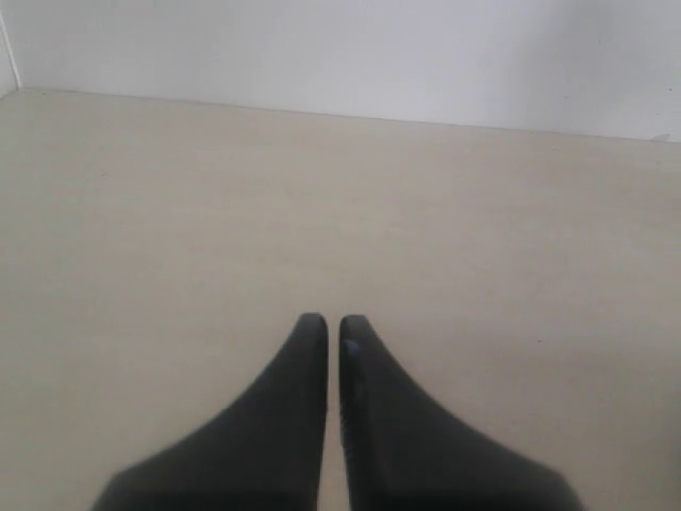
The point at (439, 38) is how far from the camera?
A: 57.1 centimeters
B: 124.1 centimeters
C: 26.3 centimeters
A
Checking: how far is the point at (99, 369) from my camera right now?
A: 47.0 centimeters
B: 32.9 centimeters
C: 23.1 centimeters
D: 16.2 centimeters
B
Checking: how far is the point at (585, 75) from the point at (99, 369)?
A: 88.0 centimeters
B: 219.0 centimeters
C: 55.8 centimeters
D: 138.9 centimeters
C
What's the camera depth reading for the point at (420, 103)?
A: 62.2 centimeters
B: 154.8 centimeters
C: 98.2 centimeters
A
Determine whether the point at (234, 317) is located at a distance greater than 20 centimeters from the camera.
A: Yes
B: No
A
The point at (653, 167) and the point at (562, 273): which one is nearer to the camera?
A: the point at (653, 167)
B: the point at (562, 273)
B
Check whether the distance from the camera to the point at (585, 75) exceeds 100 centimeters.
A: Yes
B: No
B
